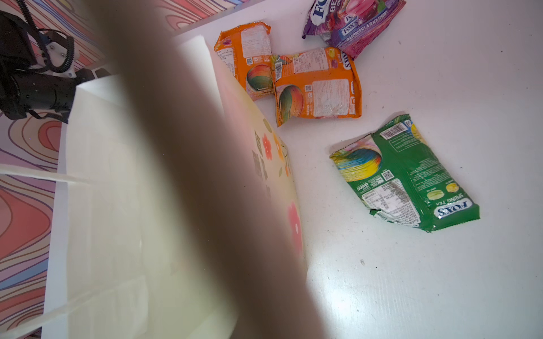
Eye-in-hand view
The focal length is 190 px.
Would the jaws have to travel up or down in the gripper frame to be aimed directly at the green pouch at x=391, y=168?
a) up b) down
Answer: b
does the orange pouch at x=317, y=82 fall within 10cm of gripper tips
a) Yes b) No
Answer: b
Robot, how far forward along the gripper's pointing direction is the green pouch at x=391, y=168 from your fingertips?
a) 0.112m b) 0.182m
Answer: b
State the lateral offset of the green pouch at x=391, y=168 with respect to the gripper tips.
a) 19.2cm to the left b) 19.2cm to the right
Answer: b
